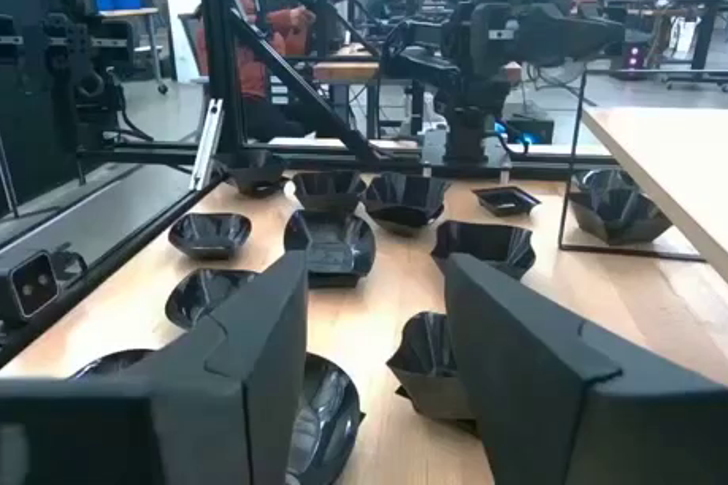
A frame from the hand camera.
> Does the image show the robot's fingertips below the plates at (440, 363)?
no
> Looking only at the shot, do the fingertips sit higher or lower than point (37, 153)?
lower
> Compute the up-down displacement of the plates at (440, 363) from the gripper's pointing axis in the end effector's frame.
down: 6.5 inches
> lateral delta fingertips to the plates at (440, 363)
right: 2.4 inches
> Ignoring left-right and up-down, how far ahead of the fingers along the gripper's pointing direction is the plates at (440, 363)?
7.2 inches
